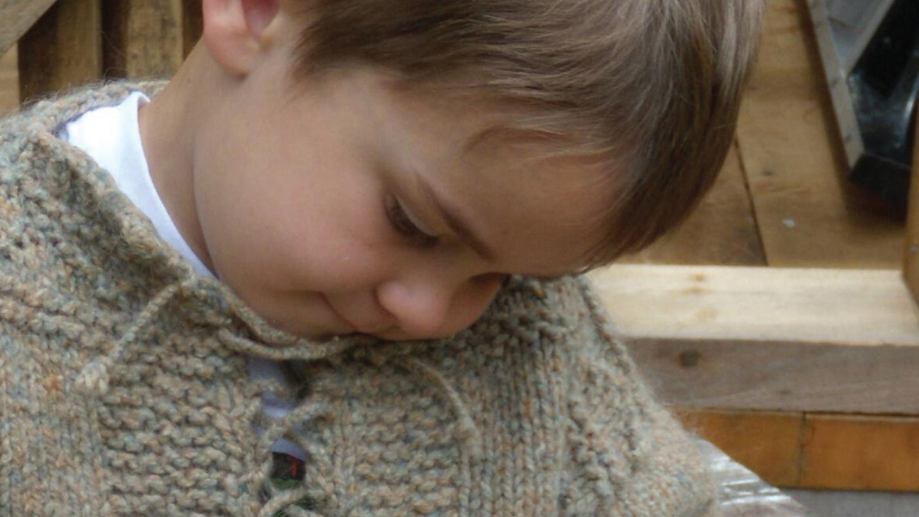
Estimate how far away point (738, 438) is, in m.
2.383
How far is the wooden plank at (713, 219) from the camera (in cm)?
307.8
